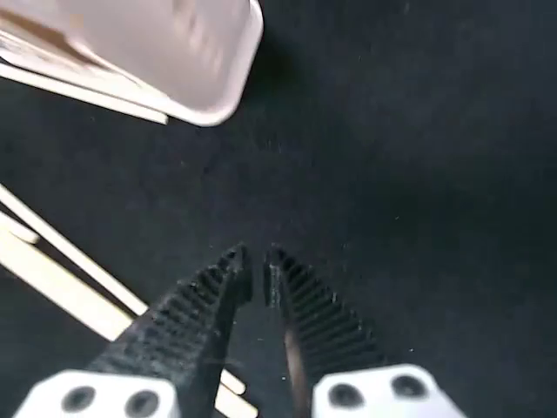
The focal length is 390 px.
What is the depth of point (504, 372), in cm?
20.4
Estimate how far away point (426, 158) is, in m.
0.203
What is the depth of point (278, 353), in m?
0.210
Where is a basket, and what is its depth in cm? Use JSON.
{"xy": [196, 61], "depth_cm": 16.5}
